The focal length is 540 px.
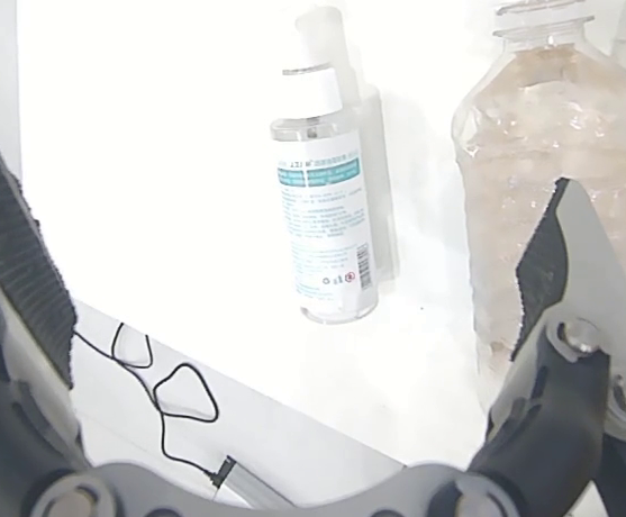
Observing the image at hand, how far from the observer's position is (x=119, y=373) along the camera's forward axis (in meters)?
1.400

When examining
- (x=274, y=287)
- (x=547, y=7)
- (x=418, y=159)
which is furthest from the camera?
(x=274, y=287)

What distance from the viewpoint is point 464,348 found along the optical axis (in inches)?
10.96

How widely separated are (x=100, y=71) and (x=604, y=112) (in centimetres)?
25.2

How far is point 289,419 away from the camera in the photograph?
1243mm

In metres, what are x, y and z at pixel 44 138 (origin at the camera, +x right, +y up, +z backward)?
(-0.172, 0.075, -0.327)

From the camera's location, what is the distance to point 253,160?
0.903ft

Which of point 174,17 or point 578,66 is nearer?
point 578,66

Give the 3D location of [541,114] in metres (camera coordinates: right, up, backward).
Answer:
(0.076, 0.047, -0.175)

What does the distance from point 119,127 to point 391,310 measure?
0.600ft

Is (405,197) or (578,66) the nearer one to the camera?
(578,66)

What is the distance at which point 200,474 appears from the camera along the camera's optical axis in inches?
56.52

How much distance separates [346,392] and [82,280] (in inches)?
7.56

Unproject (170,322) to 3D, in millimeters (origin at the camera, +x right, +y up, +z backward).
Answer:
(-91, -40, -350)

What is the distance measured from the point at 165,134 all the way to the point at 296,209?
4.03 inches

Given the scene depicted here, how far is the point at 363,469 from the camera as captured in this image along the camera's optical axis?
3.984ft

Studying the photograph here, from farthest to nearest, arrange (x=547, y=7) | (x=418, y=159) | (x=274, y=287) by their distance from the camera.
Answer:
(x=274, y=287)
(x=418, y=159)
(x=547, y=7)

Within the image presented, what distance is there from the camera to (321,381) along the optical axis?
32.3 centimetres

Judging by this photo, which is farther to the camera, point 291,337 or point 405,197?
point 291,337

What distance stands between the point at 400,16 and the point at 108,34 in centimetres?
16.3

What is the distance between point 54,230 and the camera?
1.176ft

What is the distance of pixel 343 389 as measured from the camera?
1.048 feet

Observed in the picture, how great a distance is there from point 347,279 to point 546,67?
12.0cm
